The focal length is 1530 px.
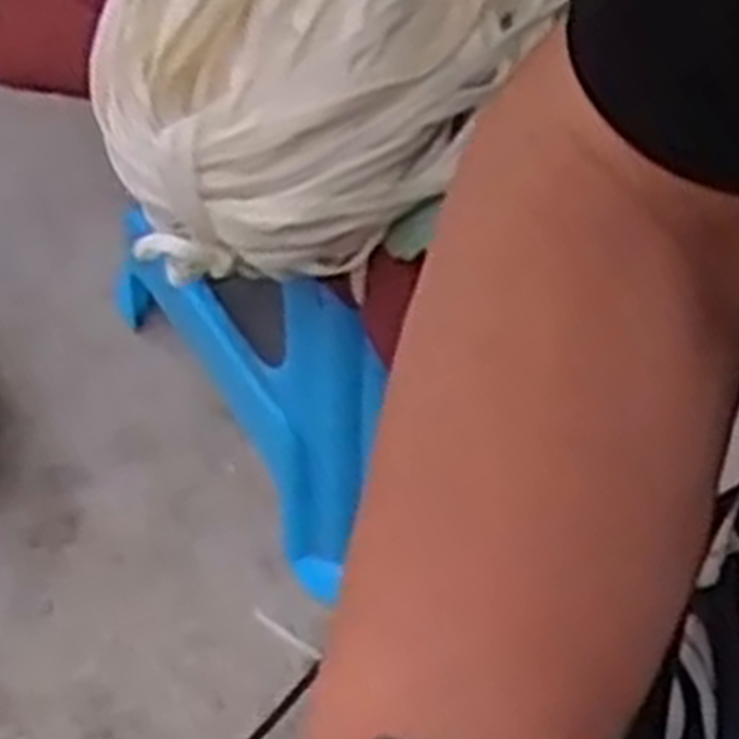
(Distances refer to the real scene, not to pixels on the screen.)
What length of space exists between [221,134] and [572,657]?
13.01 inches

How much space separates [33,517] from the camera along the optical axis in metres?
0.92

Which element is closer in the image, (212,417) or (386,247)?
(386,247)

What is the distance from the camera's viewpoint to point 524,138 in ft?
1.06

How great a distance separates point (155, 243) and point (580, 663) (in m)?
0.37

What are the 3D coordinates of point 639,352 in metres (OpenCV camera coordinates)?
(0.056, -0.004, 0.314)

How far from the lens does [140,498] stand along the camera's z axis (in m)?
0.93

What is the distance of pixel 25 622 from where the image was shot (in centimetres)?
87.0

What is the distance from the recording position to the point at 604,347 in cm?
31.6

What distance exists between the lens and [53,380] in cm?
95.4

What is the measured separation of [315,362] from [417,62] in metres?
0.18

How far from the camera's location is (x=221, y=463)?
93.7 cm

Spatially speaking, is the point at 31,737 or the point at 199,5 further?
the point at 31,737

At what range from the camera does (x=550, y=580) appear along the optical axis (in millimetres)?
317

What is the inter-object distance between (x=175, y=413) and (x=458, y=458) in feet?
2.10

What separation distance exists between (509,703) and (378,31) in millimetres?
356

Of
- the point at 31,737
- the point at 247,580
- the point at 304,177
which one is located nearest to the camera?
the point at 304,177

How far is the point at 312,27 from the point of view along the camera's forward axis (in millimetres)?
606

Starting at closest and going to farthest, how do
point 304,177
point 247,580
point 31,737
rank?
point 304,177
point 31,737
point 247,580

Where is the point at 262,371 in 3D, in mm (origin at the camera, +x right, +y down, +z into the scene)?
(-55, 1, 797)

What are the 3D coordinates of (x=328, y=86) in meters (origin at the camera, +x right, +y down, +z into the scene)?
(-0.016, -0.111, 0.597)

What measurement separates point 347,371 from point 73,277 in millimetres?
427

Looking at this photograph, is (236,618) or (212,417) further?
(212,417)
